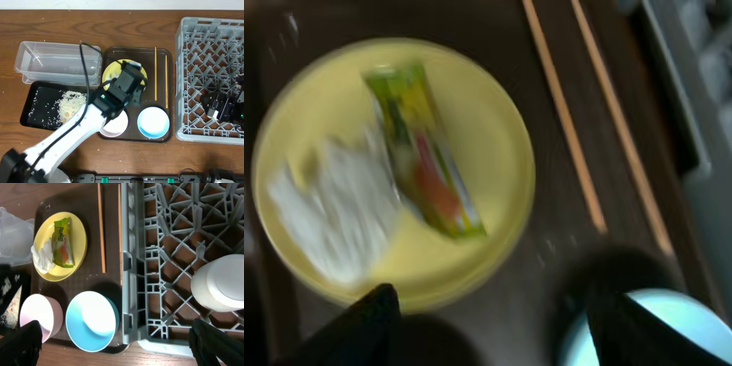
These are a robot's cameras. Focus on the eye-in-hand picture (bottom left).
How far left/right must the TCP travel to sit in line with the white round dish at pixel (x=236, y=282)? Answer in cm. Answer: Right 13 centimeters
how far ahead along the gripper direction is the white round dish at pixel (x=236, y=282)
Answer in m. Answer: About 0.08 meters
